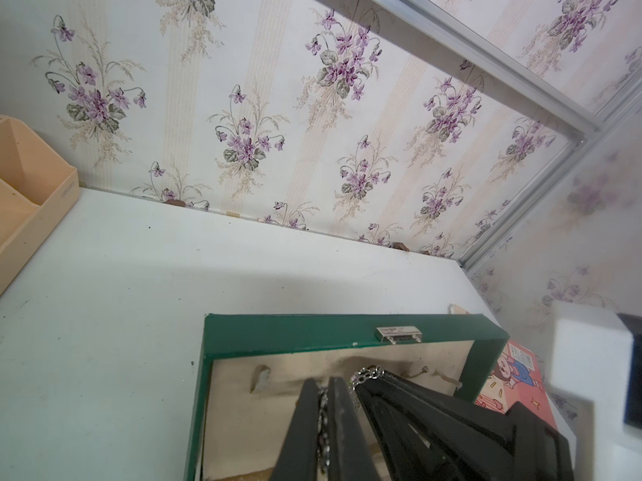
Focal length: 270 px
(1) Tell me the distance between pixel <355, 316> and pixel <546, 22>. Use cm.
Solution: 56.3 cm
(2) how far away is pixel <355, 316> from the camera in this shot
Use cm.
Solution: 18.1 cm
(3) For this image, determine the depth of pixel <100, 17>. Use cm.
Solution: 32.6 cm
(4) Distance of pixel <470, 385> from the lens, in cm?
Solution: 23.5 cm
